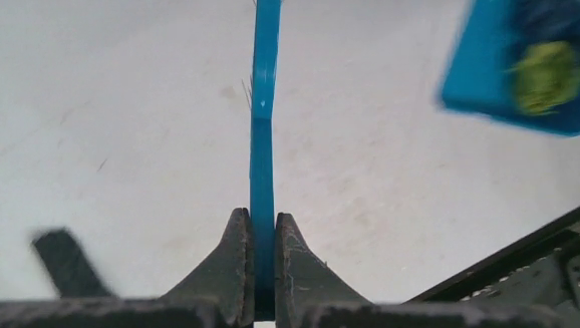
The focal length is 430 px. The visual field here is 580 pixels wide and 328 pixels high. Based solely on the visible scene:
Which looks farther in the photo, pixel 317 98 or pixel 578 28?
pixel 317 98

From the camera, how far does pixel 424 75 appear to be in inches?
15.86

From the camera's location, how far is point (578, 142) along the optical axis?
44.8 centimetres

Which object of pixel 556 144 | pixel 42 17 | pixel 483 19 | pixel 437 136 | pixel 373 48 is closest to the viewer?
pixel 483 19

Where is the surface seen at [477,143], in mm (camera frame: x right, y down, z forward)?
(182, -19, 426)

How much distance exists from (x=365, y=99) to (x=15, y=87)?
0.295m

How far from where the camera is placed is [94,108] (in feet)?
1.156

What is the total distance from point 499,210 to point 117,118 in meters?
0.378

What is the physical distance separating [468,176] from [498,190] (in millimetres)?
38

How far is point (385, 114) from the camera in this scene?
15.84 inches

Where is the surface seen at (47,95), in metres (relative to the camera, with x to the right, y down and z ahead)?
(-0.198, -0.056, 0.343)

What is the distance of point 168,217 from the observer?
14.97 inches

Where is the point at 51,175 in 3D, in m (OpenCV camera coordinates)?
(-0.201, 0.009, 0.355)

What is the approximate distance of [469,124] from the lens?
0.421m

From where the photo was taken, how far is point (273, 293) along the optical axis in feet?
0.316

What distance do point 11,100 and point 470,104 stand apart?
340 millimetres

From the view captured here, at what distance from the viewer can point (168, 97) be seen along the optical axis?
0.362 metres

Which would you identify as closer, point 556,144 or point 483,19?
point 483,19

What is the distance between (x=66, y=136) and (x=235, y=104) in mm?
143

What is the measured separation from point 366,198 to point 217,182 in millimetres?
142

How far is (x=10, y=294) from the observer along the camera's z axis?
0.365m

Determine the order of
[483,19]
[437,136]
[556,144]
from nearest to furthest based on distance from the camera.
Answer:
[483,19]
[437,136]
[556,144]
